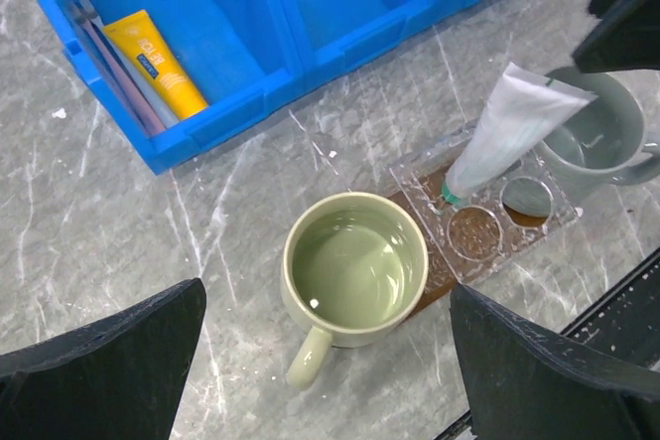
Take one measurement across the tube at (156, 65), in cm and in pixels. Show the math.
Real size ≈ 3.3 cm
Edges: (142, 75), (171, 56)
Size in the image = √((171 − 142)² + (75 − 56)²) = 35 px
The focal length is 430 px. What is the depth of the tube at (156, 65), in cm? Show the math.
Distance from the camera = focal length × real size / size in the image = 430 × 3.3 / 35 = 40.5 cm
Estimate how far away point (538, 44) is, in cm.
46.1
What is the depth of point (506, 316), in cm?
11.0
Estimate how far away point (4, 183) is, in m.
0.379
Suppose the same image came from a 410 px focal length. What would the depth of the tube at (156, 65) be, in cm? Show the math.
Distance from the camera = focal length × real size / size in the image = 410 × 3.3 / 35 = 38.7 cm
